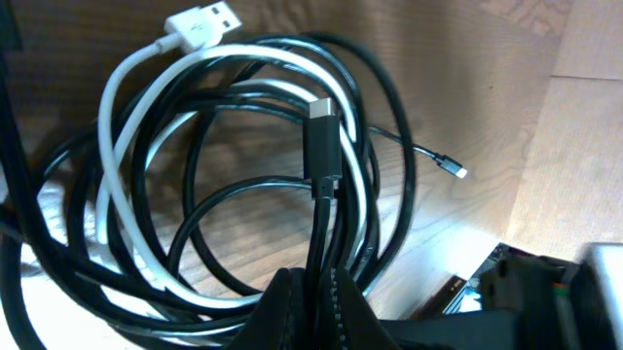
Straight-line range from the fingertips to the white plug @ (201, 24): 100 mm.
